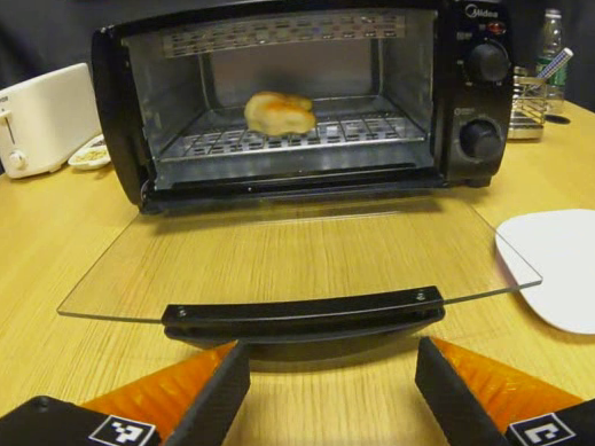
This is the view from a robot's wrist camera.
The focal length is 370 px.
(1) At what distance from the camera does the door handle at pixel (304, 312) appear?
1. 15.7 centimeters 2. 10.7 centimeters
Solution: 1
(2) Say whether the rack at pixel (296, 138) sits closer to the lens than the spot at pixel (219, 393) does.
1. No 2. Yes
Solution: 1
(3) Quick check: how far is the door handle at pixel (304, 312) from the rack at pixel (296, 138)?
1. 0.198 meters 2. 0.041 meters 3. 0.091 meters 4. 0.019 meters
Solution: 1
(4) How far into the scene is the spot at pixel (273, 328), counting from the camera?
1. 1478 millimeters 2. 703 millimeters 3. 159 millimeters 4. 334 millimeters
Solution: 3
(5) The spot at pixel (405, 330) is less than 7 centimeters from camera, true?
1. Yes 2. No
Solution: 2
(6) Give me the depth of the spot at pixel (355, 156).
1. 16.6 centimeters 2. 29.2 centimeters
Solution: 2
